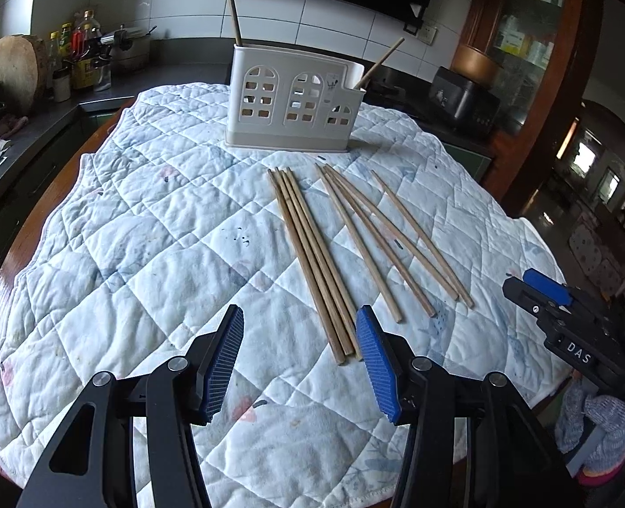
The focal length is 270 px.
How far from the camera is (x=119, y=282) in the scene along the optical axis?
17.8cm

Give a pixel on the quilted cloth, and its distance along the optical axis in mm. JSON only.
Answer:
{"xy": [130, 240], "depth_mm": 207}

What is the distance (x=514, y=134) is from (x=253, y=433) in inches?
52.45

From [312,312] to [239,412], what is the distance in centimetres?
9.4

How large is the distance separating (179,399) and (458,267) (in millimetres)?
307

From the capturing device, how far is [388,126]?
1.929 ft

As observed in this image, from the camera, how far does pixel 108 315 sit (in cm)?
15.6

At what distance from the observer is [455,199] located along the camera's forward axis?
0.411m

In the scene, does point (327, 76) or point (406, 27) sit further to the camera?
point (406, 27)

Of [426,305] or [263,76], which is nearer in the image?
[426,305]

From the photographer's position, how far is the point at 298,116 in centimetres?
33.9

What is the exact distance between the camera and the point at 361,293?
22.8 cm

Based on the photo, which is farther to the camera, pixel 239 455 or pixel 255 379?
pixel 255 379

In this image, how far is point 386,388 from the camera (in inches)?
2.83

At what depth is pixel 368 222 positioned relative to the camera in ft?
0.958

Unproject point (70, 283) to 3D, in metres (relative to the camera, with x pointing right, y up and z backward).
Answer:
(-0.201, -0.028, -0.157)

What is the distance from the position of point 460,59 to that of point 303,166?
1043 millimetres

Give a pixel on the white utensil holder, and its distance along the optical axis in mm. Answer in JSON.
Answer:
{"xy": [293, 101], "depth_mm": 321}

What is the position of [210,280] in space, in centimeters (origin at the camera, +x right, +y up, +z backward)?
(-8.0, -2.1, -20.2)
